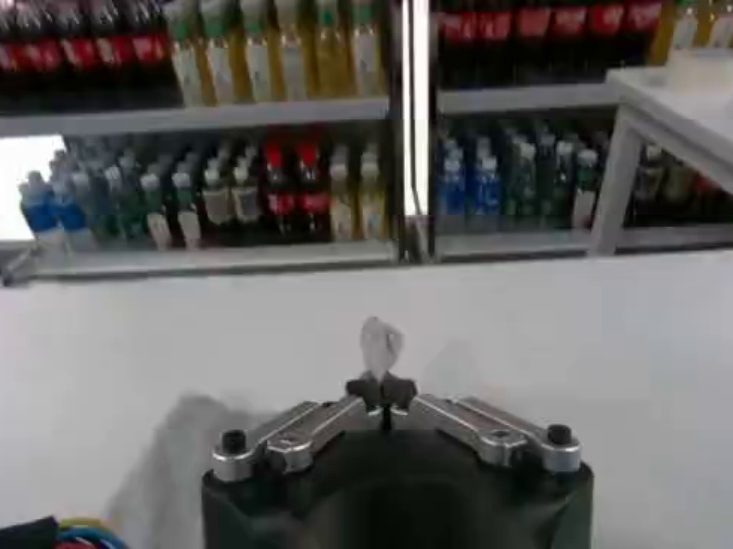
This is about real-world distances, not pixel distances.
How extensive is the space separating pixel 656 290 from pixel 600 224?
712 mm

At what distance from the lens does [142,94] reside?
104.3 cm

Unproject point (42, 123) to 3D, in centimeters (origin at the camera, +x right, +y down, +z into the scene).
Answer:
(-68.0, -31.8, 103.6)

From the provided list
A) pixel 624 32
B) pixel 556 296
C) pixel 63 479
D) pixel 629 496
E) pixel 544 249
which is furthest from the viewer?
pixel 544 249

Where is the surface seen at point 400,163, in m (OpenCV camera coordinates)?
(0.069, -0.223, 1.000)

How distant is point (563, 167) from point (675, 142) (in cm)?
40.4

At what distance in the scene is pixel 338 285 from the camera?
0.35m

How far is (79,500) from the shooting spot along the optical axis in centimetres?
21.9

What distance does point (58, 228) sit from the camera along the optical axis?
1.19m

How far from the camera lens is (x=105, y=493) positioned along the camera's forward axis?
0.22 metres

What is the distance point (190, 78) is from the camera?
1.01m

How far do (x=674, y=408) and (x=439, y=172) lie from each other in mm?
903

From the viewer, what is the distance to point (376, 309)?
1.058 feet

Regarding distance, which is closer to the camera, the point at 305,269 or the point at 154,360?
the point at 154,360

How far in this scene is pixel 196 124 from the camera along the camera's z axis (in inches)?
40.66

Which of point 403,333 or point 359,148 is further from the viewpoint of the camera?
point 359,148

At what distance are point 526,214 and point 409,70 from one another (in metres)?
0.46
